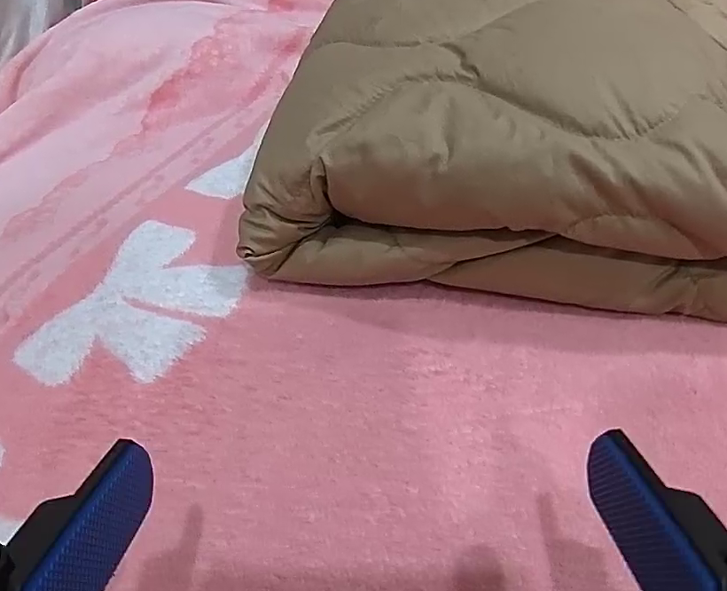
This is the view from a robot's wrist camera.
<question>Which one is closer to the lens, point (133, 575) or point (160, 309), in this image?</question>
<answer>point (133, 575)</answer>
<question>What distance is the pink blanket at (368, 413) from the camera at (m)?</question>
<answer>0.183</answer>
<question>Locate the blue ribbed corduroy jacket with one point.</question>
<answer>no blue ribbed corduroy jacket in view</answer>
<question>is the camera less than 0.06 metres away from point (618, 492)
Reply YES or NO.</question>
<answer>NO</answer>
